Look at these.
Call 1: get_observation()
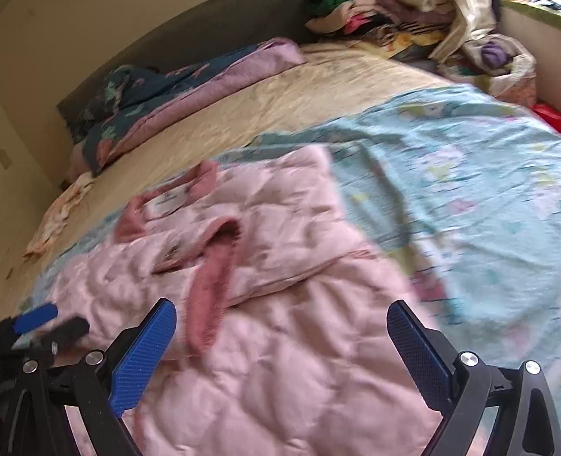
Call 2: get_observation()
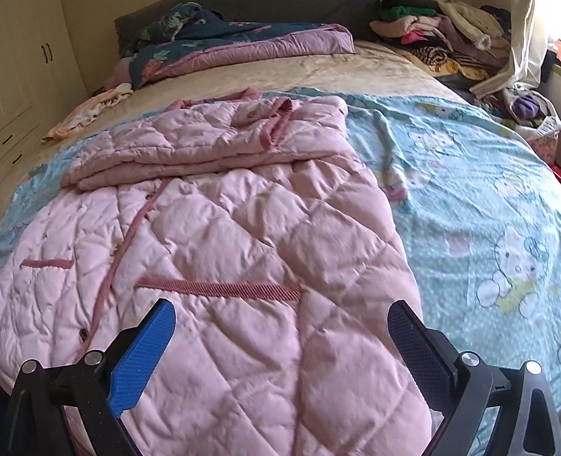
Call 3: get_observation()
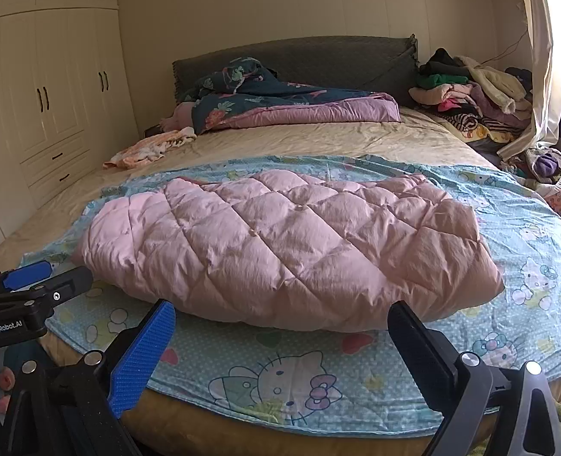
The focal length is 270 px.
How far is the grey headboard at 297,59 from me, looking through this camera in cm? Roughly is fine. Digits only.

181

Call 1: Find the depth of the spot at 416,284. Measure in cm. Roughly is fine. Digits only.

21

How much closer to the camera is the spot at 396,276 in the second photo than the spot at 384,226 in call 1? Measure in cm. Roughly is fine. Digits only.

9

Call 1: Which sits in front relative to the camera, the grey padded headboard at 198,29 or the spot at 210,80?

spot at 210,80

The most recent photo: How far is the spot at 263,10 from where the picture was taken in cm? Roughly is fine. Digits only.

175

